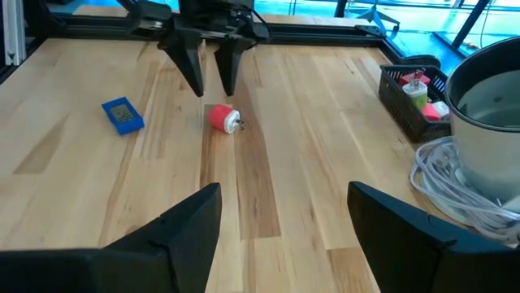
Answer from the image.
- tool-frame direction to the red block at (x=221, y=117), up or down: down
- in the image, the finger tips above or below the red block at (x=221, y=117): below
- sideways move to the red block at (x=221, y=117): 7.2 cm to the left
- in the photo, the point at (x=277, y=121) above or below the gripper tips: above
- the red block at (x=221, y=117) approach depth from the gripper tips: 25.8 cm
